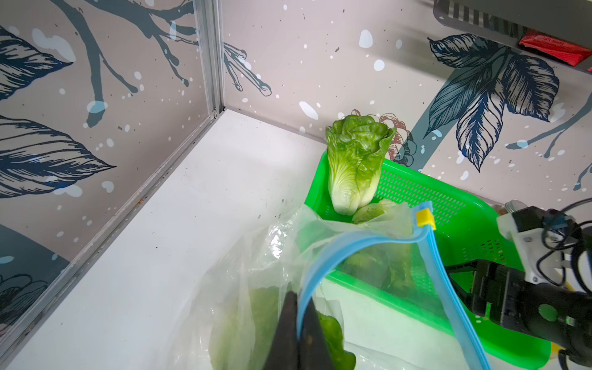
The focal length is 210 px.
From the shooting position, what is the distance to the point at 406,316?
1.173 ft

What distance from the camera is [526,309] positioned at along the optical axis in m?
0.240

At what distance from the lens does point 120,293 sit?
11.81 inches

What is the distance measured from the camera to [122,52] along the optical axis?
0.329 meters

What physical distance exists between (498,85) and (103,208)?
2.740 feet

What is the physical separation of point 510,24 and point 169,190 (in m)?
0.582

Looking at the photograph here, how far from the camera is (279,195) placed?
0.456 m

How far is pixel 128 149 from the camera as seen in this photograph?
39.7 centimetres

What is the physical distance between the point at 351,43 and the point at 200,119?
43.7 cm

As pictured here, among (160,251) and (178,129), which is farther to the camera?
(178,129)

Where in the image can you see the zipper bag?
[250,256]

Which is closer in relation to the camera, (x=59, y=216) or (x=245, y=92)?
(x=59, y=216)

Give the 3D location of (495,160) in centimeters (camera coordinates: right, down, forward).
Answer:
(54.1, -5.1, 55.7)

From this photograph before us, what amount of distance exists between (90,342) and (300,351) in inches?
14.18

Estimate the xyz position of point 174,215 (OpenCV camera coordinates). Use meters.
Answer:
(-0.222, 0.060, 0.384)

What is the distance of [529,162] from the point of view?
539 millimetres

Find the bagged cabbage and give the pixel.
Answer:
(253, 320)

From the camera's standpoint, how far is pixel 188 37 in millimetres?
455

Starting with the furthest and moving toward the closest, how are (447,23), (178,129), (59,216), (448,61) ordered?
1. (178,129)
2. (448,61)
3. (59,216)
4. (447,23)
